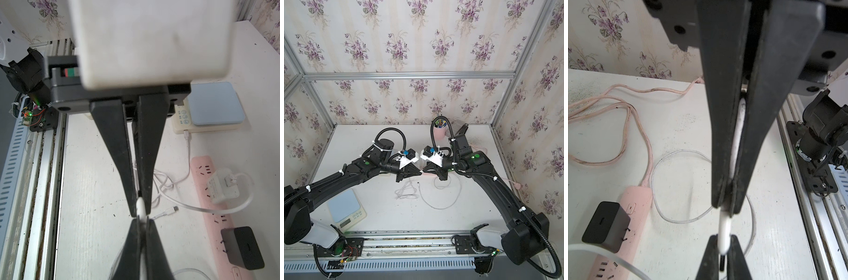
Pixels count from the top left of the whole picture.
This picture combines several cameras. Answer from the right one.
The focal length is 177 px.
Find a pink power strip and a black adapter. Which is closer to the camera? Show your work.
Pink power strip: at (633, 214), depth ≈ 28.0 cm
Black adapter: at (605, 225), depth ≈ 22.0 cm
Depths: 22.0 < 28.0
Closer to the camera: black adapter
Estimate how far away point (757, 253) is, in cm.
29.3
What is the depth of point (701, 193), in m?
0.344
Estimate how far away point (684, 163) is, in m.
0.382
